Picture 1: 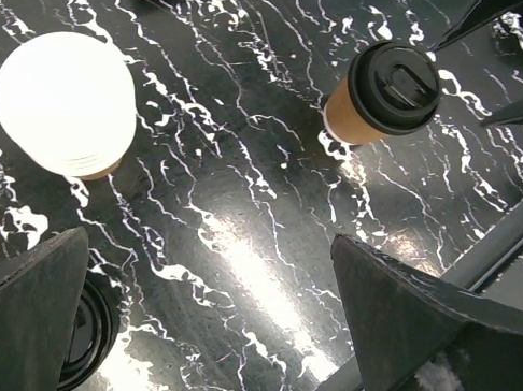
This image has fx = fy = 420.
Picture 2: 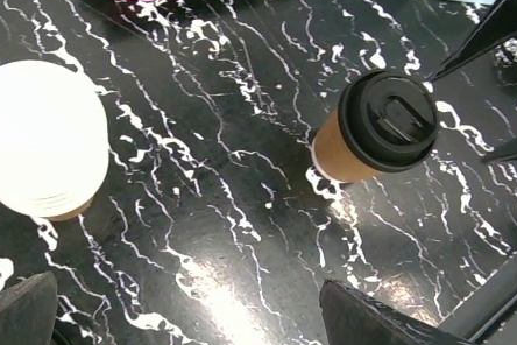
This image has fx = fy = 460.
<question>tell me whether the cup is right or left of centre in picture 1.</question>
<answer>right</answer>
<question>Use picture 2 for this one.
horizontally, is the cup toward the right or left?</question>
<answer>right</answer>
